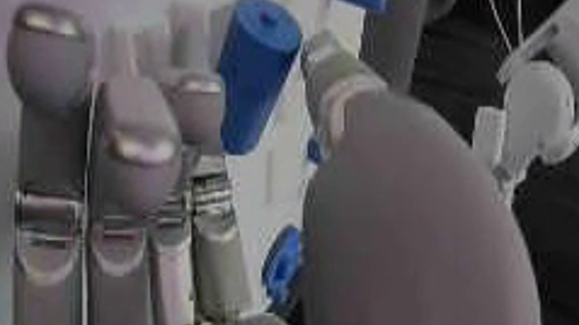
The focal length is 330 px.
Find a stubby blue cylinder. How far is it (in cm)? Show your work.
Pixel: (260, 44)
Opposite edges: (220, 67), (279, 86)
Size in pixels = √((279 - 220)² + (86 - 67)²) = 62 px
Actual size ≈ 2.8 cm
Depth = focal length × actual size / size in pixels = 330 × 2.8 / 62 = 14.9 cm
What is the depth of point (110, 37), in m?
0.118
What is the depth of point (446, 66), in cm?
187.5
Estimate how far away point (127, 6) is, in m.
0.119
